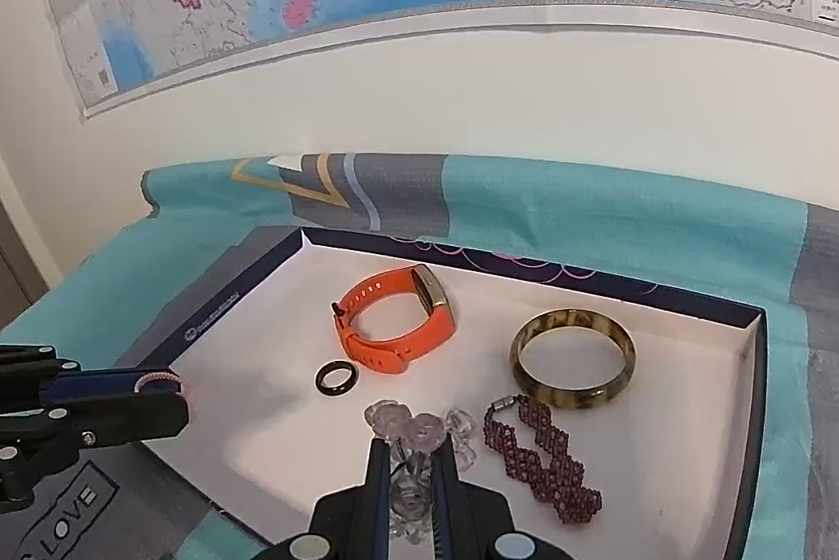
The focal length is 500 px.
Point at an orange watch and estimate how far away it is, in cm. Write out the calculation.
Position in the image: (386, 357)
Endpoints: (345, 352), (440, 285)
Apparent size = sqrt((440 - 345)^2 + (352 - 285)^2) = 116 px
True size: about 6.1 cm
Distance = focal length * true size / apparent size = 500 * 6.1 / 116 = 26.3 cm
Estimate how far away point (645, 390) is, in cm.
21.1
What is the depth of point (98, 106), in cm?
57.1
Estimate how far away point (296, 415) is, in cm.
24.5
